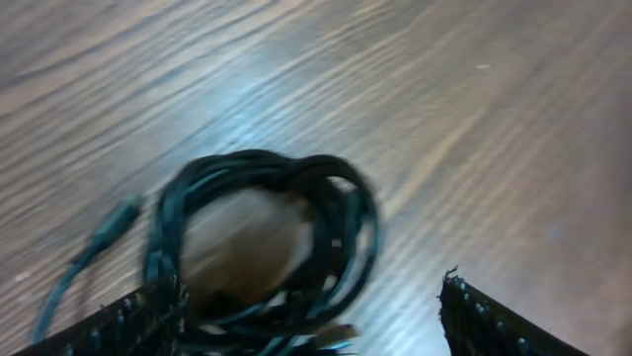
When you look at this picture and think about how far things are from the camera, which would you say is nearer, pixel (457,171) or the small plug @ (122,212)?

The closer one is the small plug @ (122,212).

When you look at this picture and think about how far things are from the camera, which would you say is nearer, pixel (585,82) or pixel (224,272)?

The closer one is pixel (224,272).

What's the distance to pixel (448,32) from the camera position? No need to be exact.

It's roughly 21cm from the lens.

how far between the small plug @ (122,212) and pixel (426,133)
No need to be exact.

That's roughly 18cm.

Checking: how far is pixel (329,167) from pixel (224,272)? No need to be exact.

That's roughly 8cm.

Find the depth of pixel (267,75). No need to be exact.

The depth is 18cm.

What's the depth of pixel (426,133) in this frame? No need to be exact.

Roughly 20cm.

